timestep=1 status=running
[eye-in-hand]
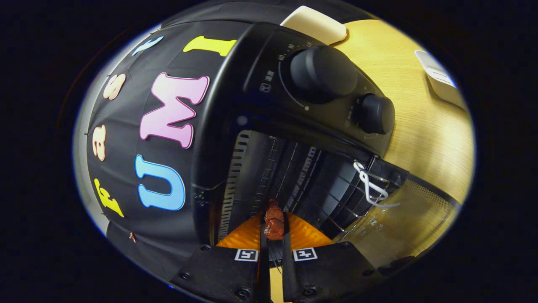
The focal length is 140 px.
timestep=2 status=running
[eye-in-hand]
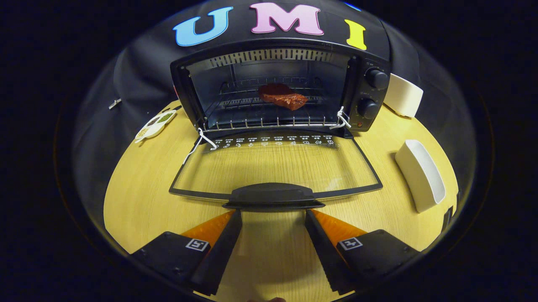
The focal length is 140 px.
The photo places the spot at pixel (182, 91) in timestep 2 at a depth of 156 millimeters.
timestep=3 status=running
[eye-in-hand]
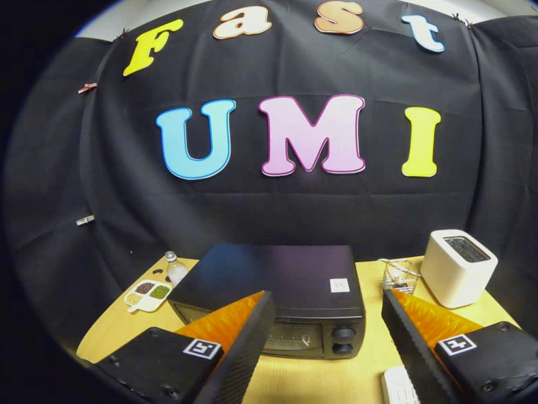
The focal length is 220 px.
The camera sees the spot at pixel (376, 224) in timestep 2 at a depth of 122 millimeters.
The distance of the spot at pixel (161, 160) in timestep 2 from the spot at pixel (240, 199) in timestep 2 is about 233 millimeters.
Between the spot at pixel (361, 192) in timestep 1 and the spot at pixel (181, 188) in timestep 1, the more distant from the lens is the spot at pixel (181, 188) in timestep 1.
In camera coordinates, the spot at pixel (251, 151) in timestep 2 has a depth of 228 millimeters.
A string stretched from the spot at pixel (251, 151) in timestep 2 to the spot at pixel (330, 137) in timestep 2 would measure 151 millimeters.
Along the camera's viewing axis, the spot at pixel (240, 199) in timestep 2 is 139 millimeters out.
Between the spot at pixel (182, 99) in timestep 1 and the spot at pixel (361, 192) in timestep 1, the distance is 680 millimeters.
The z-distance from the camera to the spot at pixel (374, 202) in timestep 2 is 147 millimeters.
